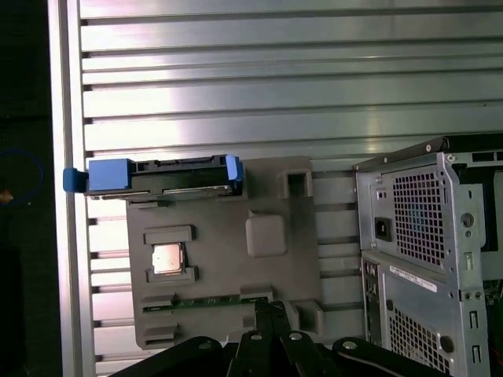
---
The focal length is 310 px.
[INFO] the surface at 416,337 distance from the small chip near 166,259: 252 millimeters.
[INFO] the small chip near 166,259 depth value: 346 millimeters.
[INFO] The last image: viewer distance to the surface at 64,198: 358 millimeters.
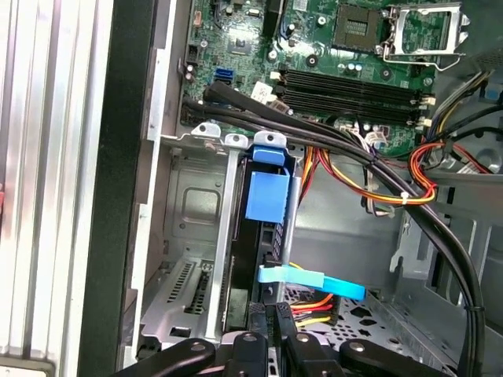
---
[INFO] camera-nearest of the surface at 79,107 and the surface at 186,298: The surface at 186,298.
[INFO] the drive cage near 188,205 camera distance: 321 millimeters.
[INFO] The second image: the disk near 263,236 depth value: 177 millimeters.
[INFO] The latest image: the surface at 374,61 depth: 304 millimeters.
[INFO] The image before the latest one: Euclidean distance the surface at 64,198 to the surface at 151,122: 134 millimeters.
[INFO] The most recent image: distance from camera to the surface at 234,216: 176 millimeters.
